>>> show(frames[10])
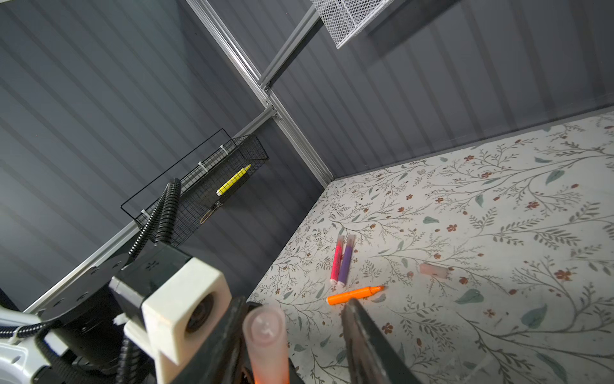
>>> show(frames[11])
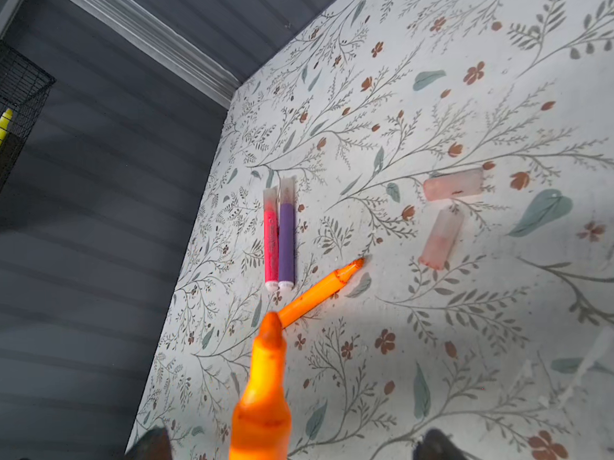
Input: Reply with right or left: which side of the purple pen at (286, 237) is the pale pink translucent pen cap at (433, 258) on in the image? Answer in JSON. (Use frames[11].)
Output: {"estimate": "right"}
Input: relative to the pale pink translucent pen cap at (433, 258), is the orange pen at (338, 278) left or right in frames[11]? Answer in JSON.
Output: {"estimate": "left"}
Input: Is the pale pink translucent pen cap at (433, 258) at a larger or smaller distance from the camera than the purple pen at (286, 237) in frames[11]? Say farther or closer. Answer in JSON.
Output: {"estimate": "closer"}
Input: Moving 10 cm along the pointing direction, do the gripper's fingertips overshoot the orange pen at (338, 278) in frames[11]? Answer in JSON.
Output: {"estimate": false}
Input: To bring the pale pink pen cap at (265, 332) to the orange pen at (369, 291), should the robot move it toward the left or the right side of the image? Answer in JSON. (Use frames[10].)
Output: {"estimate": "right"}
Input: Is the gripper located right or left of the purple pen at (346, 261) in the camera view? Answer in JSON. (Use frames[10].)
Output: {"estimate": "left"}
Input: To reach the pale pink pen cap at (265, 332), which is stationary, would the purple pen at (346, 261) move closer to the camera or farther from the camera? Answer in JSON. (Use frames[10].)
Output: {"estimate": "closer"}
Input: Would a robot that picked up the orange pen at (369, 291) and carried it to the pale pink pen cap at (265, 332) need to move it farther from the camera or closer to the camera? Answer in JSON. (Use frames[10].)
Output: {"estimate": "closer"}
